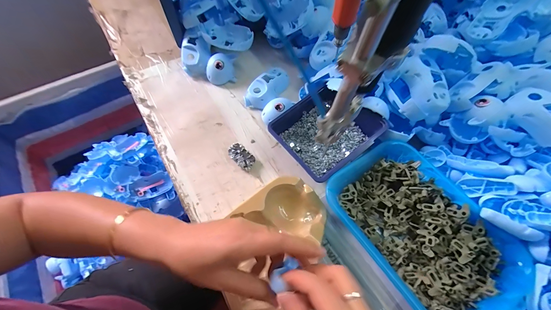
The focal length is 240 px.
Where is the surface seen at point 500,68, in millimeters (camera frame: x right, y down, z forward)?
(390, -149, 418)

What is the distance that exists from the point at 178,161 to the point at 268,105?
8.13 inches

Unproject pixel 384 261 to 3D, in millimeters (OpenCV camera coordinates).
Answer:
(157, 154, 347)

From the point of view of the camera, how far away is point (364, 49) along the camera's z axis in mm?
155

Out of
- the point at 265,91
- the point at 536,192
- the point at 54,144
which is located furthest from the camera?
the point at 54,144

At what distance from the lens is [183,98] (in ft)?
1.718

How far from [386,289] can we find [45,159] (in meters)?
1.479

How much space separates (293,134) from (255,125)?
3.39 inches

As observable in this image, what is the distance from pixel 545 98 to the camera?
376 mm

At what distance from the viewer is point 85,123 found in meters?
1.095

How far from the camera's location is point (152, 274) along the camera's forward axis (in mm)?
416

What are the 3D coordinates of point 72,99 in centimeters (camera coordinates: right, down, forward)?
(-83.7, -23.0, 99.4)

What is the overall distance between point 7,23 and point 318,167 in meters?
1.097

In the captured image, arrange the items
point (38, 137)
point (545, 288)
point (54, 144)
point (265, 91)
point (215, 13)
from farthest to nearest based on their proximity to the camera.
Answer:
point (54, 144) > point (38, 137) > point (215, 13) > point (265, 91) > point (545, 288)

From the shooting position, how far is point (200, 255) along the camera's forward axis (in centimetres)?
22.4

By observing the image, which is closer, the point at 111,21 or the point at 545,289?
the point at 545,289

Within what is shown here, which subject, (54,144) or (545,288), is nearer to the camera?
(545,288)

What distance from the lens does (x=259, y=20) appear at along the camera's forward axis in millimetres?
564

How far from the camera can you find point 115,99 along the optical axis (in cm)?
105.9

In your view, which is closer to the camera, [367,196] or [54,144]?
[367,196]

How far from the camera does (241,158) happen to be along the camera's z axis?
0.439m

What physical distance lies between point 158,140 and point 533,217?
0.605 meters

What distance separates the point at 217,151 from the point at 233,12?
353 millimetres
